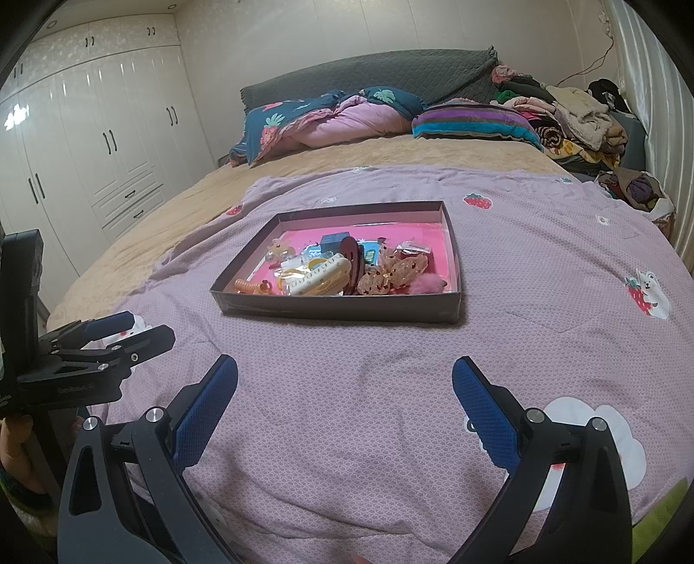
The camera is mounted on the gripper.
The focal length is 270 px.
| viewer distance to point column 369, row 354 (mm) | 244 |
| point column 240, row 182 range from camera (mm) | 1054 |
| estimated depth of point column 406, row 170 (mm) | 644 |
| sensor-to-point column 431, row 368 distance (mm) | 219 |
